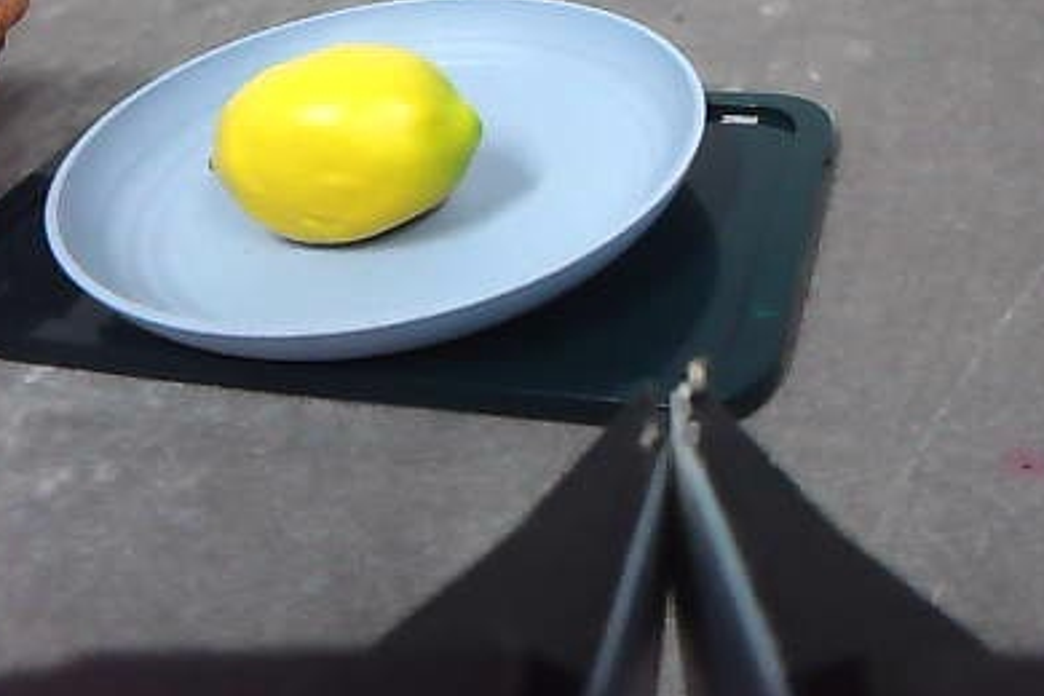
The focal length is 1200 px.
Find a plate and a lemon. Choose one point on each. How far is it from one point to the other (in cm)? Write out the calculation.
Plate: pixel (587, 103), depth: about 41.4 cm
Lemon: pixel (349, 137), depth: about 33.8 cm
Difference in the image plane: about 6.3 cm
Depth difference = 41.4 - 33.8 = 7.6 cm
Total distance = sqrt(difference in the image plane^2 + depth difference^2) = sqrt(6.3^2 + 7.6^2) = 9.9 cm
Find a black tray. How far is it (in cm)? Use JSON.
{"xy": [713, 282], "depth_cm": 34.4}
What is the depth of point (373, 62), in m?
0.352
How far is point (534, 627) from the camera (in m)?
0.082
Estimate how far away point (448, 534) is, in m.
0.280
